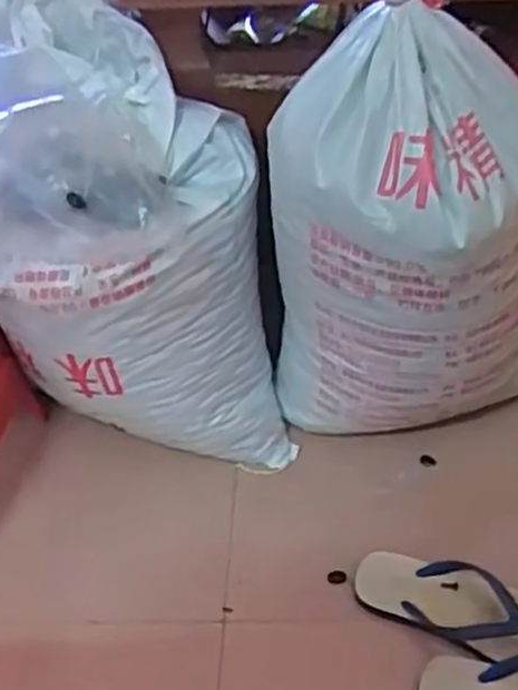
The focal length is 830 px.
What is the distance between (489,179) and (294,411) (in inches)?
16.02

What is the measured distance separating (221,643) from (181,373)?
308mm

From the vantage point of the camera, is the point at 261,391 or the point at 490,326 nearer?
the point at 490,326

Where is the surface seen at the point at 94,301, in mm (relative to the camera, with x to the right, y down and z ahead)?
(-176, -45, 910)

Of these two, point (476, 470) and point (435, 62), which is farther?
point (476, 470)

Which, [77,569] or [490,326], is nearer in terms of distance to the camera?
[490,326]

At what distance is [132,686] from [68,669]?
0.230 feet

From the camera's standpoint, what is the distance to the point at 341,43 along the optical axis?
880 mm

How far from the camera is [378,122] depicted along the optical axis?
0.829 meters

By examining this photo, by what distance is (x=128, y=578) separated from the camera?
1.074m

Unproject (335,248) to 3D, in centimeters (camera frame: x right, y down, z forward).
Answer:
(8.1, -9.9, 87.0)

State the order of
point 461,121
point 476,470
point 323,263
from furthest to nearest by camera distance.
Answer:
point 476,470, point 323,263, point 461,121

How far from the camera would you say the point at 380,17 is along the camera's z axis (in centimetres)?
84.5

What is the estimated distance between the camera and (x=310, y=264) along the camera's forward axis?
0.920m

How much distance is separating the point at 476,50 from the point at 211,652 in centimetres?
68.8

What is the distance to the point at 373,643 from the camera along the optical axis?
0.860 metres

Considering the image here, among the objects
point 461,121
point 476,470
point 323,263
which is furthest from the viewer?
point 476,470

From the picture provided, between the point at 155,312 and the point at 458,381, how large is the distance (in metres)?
0.360

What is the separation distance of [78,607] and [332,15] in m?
0.856

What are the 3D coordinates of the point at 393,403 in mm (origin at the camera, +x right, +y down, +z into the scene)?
(162, 71, 986)

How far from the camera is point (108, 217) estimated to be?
88.9cm

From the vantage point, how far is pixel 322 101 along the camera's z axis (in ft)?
2.913

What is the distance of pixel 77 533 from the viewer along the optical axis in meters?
1.110
